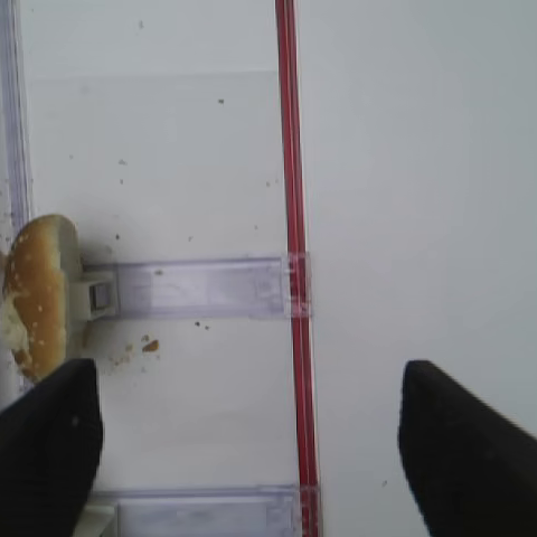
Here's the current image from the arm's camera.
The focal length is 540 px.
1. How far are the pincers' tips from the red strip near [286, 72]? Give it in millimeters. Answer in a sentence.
Measured at the fingertips, my distance to the red strip near [286, 72] is 240 millimeters.
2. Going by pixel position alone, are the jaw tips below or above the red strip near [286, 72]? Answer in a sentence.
In the photo, the jaw tips are below the red strip near [286, 72].
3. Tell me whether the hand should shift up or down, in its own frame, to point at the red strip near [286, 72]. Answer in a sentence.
For pointing at the red strip near [286, 72], the required vertical shift in the gripper's frame is up.
